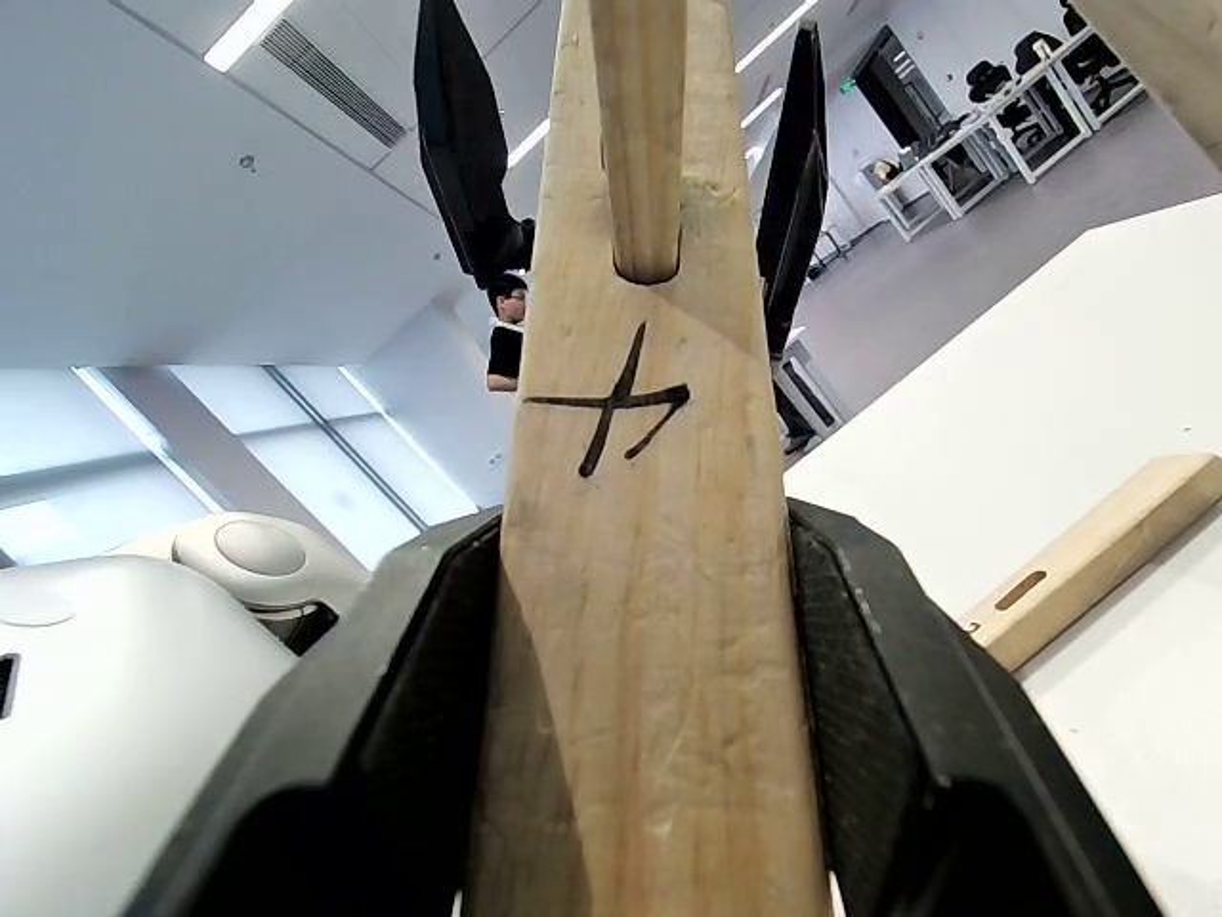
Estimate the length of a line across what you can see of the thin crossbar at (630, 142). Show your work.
True size: about 1.2 cm
Endpoints: (602, 142), (682, 142)
Size in pixels = 682 - 602 = 80 px
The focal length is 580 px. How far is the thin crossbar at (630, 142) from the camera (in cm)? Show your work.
Distance = focal length * true size / size in pixels = 580 * 1.2 / 80 = 8.7 cm
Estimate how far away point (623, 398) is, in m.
0.094
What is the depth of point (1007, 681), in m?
0.057
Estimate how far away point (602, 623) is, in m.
0.077
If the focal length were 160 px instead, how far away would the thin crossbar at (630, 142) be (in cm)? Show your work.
Distance = focal length * true size / size in pixels = 160 * 1.2 / 80 = 2.4 cm
